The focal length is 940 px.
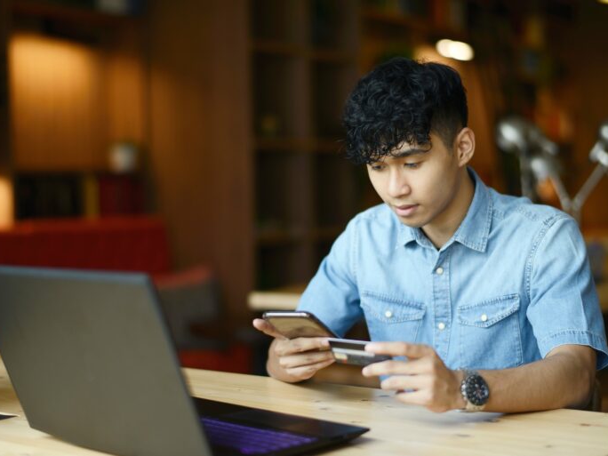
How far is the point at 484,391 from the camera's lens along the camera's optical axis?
1.44 meters

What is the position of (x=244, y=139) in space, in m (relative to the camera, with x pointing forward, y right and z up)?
(4.87, -0.31, 0.46)

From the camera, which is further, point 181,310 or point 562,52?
point 562,52

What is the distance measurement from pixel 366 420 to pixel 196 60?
3782mm

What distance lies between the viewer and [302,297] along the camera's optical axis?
6.97 ft

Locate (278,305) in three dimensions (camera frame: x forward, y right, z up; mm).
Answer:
(3410, -92, -282)

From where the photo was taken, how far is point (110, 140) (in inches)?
209

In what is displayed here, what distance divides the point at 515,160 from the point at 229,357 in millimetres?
2618

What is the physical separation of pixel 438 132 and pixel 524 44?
735cm

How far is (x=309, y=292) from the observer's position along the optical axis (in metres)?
2.12

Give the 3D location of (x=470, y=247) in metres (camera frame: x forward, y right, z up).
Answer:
(1.91, 0.34, -0.04)

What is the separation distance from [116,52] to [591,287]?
3.91 m

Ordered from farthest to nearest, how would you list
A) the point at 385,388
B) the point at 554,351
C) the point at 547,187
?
1. the point at 547,187
2. the point at 554,351
3. the point at 385,388

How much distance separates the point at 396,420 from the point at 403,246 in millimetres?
609

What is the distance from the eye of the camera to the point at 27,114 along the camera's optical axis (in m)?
4.89

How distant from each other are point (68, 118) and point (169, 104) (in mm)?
550

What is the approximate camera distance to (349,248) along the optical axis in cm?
209

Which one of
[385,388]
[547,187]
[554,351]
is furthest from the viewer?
[547,187]

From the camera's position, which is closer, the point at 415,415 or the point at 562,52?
the point at 415,415

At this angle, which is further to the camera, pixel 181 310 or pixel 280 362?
pixel 181 310

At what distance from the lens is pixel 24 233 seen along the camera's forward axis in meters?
4.19

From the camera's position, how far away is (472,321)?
1.91 metres

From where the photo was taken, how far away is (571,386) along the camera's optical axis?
157 cm
